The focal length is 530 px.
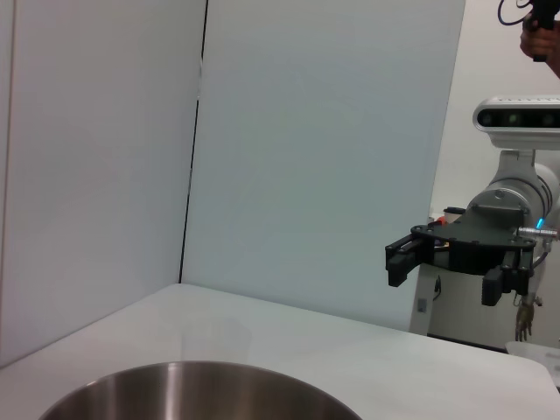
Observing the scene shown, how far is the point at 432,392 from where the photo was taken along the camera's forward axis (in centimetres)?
63.5

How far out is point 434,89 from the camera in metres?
0.781

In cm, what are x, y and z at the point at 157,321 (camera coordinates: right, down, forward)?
(-16.3, 15.4, 75.1)

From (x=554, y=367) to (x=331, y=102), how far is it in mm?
1909

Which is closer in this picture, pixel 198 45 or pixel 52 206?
pixel 52 206

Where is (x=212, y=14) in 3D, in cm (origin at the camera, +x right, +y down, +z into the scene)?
(-10.0, -32.0, 86.8)

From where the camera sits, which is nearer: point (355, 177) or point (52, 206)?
point (52, 206)

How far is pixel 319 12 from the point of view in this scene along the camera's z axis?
81.6 centimetres

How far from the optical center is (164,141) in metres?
0.810

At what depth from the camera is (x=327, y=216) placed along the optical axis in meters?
0.852

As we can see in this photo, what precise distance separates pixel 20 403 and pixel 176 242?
0.429m

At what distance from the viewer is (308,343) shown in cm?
73.5

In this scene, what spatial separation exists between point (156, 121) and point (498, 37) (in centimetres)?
198.1

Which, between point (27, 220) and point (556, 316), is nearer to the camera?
point (27, 220)

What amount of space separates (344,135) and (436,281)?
1.200 m

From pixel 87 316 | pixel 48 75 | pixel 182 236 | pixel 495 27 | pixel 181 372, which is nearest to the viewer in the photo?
pixel 181 372

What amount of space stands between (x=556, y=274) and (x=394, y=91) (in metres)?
2.094

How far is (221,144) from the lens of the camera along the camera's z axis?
35.05 inches

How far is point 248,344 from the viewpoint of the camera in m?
0.712

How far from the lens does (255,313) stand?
2.726 ft

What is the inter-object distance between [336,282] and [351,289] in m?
0.026

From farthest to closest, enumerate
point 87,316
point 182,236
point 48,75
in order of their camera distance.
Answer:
point 182,236, point 87,316, point 48,75

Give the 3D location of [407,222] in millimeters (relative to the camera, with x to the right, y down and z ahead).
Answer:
(204, 16, 817)
